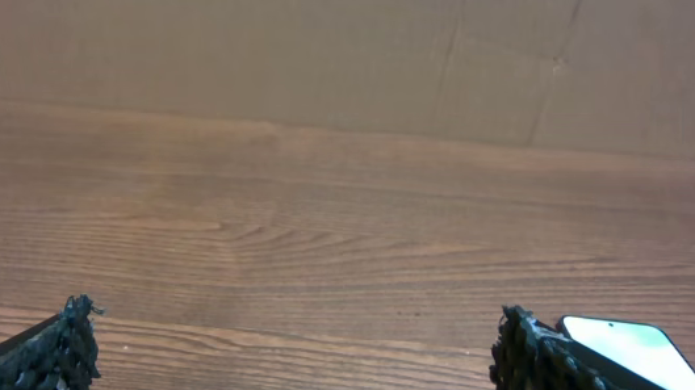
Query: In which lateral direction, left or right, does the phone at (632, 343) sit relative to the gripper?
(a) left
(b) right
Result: b
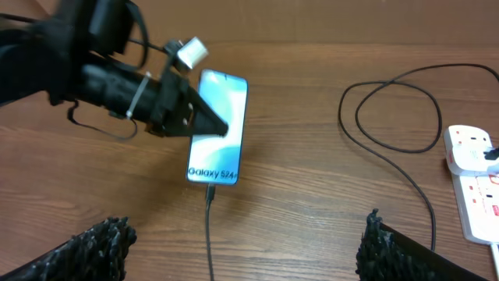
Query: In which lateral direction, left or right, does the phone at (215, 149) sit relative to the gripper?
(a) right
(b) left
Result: b
